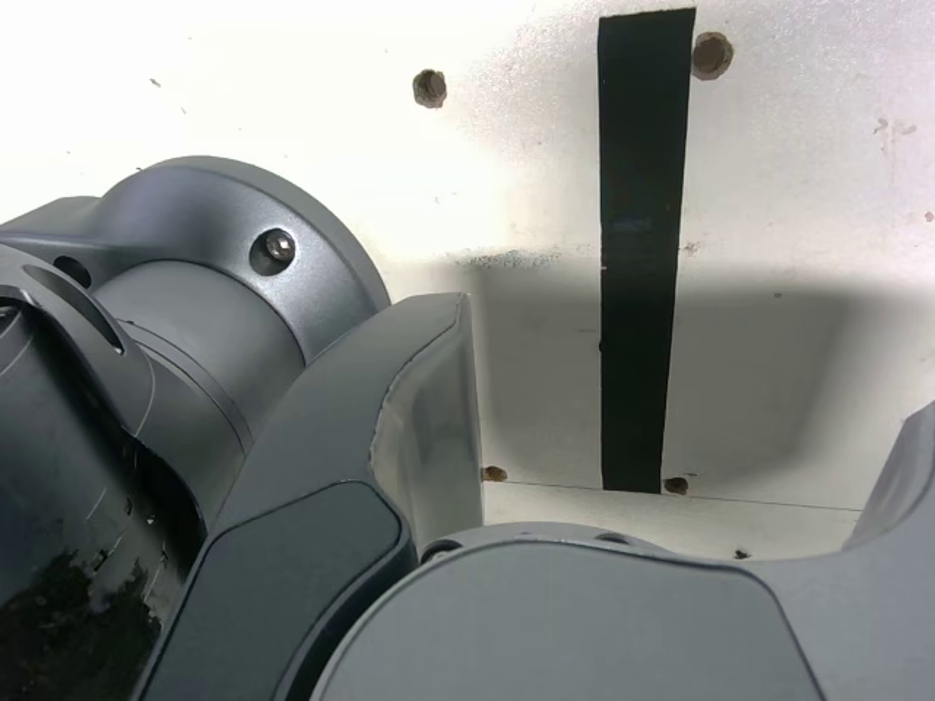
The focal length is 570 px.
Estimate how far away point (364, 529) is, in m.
0.069
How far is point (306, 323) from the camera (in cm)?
16.6
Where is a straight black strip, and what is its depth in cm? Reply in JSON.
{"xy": [645, 50], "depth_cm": 12.5}
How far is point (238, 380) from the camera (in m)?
0.143
